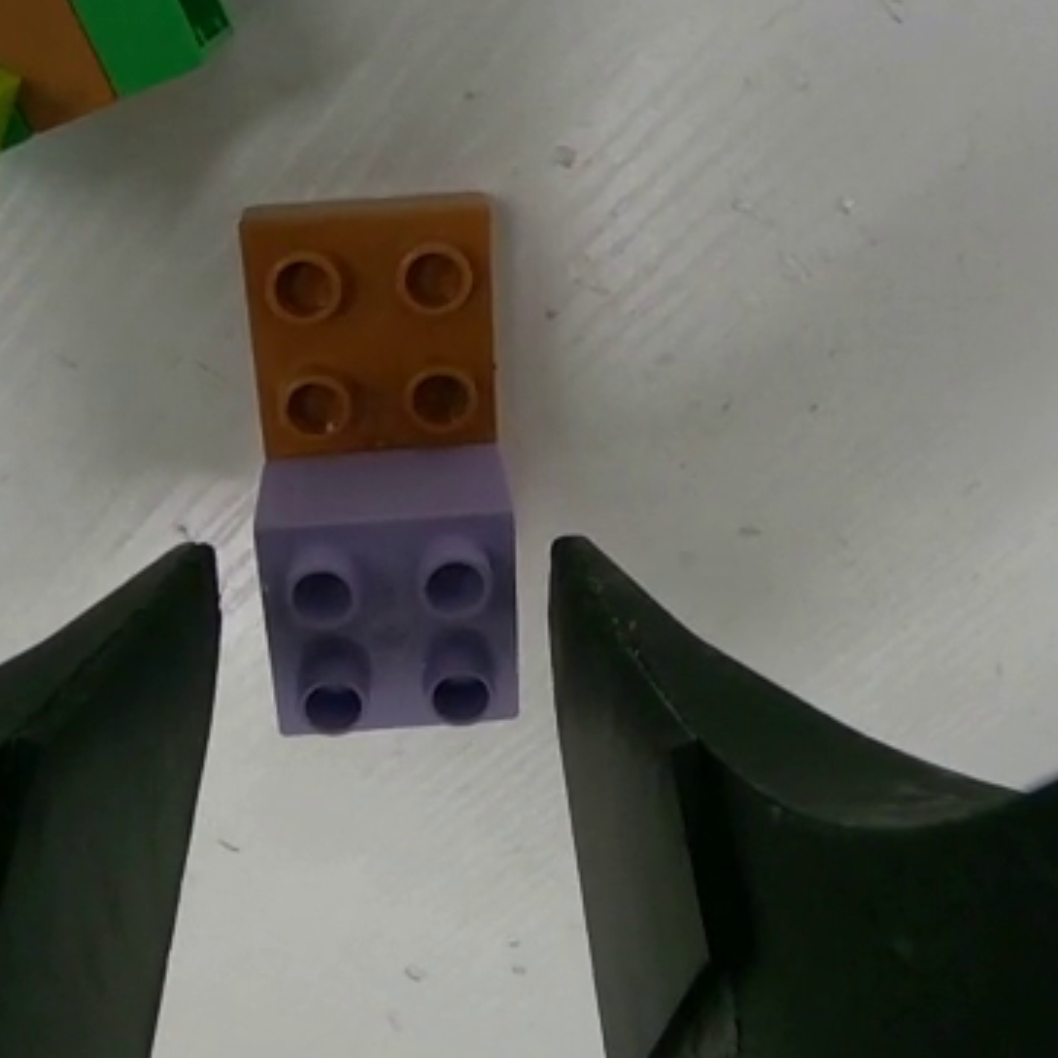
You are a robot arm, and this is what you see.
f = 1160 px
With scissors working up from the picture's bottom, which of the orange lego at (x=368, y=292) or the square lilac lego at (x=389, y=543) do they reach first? the square lilac lego
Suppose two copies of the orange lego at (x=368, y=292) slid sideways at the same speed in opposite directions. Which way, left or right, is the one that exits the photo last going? right
